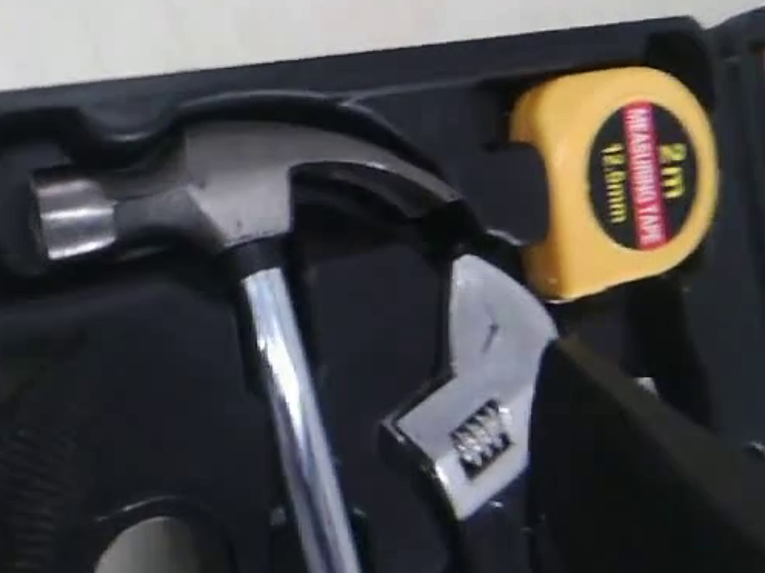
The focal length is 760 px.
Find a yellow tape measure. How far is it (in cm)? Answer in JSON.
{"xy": [622, 136], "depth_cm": 20.5}
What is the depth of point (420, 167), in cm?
18.6
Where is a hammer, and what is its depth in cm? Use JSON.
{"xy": [214, 191], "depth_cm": 16.3}
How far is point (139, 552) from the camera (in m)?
0.16
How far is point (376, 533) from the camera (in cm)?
17.9
